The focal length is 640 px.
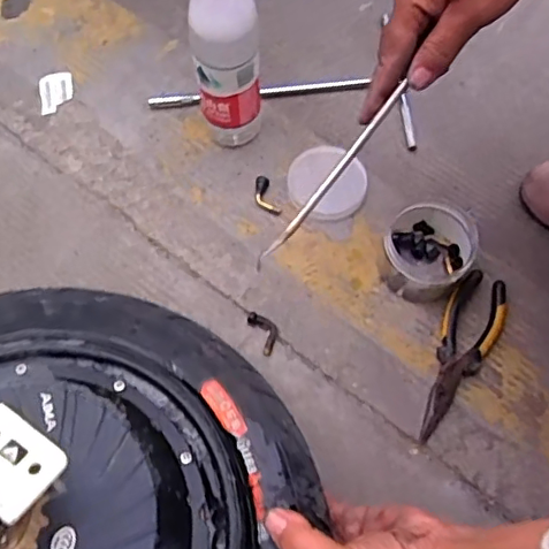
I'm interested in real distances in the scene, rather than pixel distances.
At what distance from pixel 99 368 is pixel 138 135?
34.2 centimetres

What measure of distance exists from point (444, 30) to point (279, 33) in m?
0.371

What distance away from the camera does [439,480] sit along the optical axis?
1.853 feet

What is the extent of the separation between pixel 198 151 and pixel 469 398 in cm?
37.5

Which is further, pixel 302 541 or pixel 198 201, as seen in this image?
pixel 198 201

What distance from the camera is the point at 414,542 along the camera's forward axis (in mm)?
367

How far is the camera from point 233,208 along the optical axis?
66.4 centimetres

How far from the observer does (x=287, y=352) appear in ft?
1.992

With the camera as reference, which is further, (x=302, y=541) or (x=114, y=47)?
(x=114, y=47)

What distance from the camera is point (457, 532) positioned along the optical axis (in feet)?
1.247

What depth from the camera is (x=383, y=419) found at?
0.582 m

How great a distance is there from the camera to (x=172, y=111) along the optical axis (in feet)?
2.335

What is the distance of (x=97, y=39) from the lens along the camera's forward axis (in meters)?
0.750

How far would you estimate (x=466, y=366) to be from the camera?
59.2cm

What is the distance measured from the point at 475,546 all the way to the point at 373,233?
351 millimetres

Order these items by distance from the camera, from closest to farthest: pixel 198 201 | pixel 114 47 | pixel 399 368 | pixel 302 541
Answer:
pixel 302 541, pixel 399 368, pixel 198 201, pixel 114 47

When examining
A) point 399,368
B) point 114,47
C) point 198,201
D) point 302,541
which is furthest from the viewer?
point 114,47

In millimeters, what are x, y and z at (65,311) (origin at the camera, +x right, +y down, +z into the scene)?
(-149, 26, 454)

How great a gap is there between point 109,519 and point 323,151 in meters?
0.449

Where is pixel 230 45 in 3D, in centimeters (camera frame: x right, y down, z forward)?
(-3.9, -20.2, 56.5)

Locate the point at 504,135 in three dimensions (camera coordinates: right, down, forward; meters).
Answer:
(0.252, -0.152, 0.705)

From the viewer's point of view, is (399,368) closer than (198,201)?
Yes

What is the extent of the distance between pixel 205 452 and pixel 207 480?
0.017m
